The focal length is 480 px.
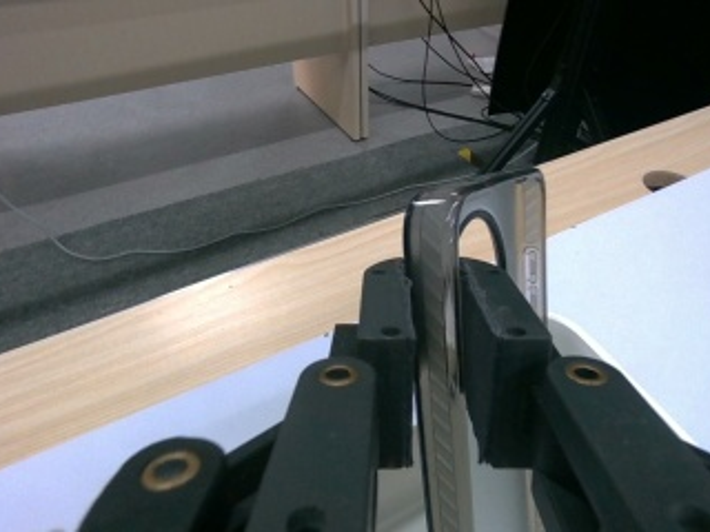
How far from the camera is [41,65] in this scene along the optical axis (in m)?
1.232

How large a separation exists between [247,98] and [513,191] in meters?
2.085

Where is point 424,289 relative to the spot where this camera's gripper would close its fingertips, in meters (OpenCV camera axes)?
(-0.003, -0.003, -0.008)

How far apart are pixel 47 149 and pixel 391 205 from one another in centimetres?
126.5

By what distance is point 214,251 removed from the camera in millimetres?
1373

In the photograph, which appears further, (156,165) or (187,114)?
(187,114)

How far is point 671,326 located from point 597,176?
198 mm

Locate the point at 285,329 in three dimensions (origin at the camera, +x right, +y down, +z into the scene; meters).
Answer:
(-0.044, 0.041, 0.316)

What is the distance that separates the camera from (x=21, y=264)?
4.482 feet

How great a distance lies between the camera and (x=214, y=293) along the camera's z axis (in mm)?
341

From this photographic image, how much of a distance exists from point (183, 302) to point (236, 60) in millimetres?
1268

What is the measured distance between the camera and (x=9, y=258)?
4.550 ft

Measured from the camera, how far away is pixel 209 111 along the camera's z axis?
1970 mm

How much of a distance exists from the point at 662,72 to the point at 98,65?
56.09 inches

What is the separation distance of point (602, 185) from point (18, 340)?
1287 mm

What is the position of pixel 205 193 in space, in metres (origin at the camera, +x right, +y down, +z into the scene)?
(-0.471, -0.229, 1.568)

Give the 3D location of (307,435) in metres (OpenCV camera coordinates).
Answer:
(-0.006, 0.021, 0.059)

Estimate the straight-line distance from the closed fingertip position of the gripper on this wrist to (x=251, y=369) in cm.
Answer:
18.5

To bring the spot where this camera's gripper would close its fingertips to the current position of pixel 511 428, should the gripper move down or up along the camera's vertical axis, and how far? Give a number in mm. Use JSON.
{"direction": "down", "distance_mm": 19}

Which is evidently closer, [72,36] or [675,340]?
[675,340]

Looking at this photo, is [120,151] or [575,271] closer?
[575,271]

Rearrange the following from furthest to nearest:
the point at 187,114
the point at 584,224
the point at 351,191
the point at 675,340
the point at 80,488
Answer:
the point at 187,114
the point at 351,191
the point at 584,224
the point at 675,340
the point at 80,488

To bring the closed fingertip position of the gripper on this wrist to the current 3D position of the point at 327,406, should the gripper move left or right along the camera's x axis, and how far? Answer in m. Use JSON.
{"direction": "left", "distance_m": 0.022}

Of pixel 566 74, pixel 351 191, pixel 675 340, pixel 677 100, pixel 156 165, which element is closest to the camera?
pixel 675 340

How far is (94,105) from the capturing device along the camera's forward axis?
6.666ft

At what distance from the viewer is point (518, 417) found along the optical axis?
7.7 centimetres

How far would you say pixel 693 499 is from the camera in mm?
46
